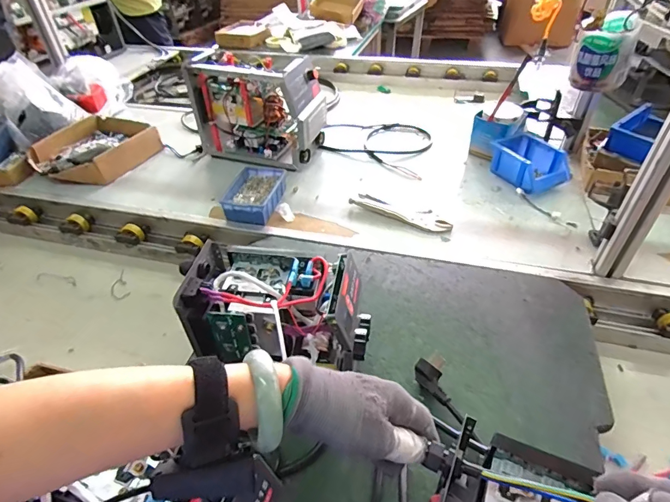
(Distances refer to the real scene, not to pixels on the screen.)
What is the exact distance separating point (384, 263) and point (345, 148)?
44.2cm

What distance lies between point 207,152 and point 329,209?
0.398 meters

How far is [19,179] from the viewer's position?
3.309 feet

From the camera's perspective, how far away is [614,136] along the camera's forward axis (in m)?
0.856

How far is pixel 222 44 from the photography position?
173.9cm

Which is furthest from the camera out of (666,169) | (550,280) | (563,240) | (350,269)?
(563,240)

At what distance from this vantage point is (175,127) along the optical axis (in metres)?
1.193

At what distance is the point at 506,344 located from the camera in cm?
60.7

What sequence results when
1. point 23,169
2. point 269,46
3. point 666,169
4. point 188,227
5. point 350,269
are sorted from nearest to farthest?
point 350,269 → point 666,169 → point 188,227 → point 23,169 → point 269,46

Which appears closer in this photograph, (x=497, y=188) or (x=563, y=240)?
(x=563, y=240)

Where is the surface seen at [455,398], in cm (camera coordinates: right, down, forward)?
(16.0, 19.5, 54.3)

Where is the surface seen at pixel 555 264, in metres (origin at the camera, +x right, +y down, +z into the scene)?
(0.395, 0.025, 0.736)

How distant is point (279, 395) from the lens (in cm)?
28.2

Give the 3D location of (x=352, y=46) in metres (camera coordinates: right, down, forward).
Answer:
(0.076, -0.900, 1.800)

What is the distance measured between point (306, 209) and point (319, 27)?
1.283 m

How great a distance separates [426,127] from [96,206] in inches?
37.62

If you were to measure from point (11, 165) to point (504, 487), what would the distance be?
1.224m

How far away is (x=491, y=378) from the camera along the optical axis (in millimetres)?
566

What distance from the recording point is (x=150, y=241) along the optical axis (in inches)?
35.70

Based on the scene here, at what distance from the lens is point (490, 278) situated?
0.702 m

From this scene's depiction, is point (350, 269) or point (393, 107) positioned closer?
point (350, 269)

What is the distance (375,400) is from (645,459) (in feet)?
1.625

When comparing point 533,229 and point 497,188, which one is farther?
point 497,188
